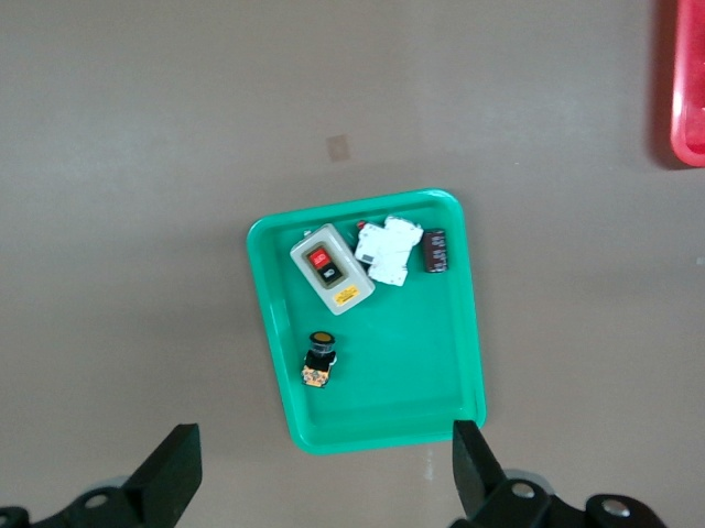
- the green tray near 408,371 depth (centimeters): 57.7
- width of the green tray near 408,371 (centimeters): 26.2
